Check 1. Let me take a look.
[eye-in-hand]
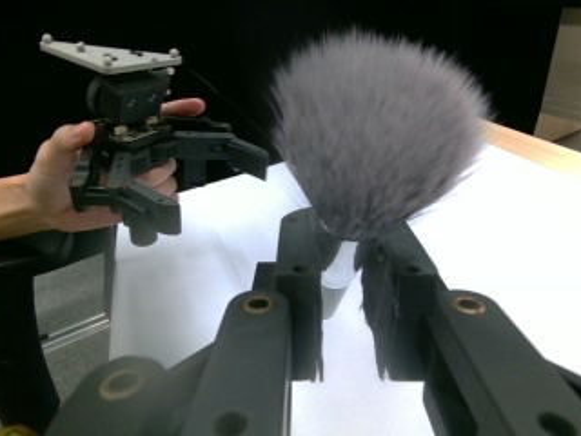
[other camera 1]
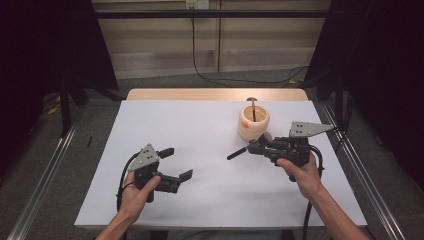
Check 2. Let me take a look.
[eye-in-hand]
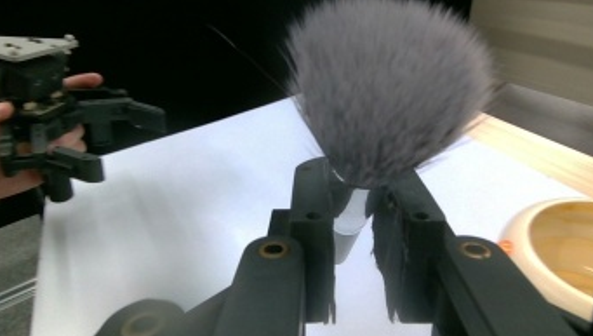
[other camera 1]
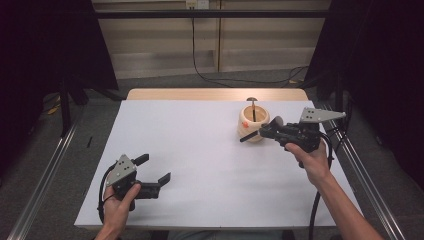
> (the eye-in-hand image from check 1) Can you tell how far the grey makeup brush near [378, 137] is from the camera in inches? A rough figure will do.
About 3 inches.
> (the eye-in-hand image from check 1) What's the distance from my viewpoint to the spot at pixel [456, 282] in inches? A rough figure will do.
About 13 inches.
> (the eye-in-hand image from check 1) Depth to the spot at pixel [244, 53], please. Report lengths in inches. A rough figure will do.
About 34 inches.
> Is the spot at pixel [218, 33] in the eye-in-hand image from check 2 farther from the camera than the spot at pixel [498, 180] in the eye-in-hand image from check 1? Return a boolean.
True
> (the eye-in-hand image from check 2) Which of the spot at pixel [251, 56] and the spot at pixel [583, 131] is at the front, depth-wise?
The spot at pixel [251, 56].
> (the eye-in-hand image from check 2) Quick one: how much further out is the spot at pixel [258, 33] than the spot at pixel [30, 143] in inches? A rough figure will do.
About 25 inches.
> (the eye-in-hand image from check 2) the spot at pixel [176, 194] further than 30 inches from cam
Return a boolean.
False
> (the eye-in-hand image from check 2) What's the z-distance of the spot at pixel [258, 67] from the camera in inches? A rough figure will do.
About 38 inches.
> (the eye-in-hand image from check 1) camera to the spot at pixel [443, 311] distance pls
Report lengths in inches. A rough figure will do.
About 3 inches.
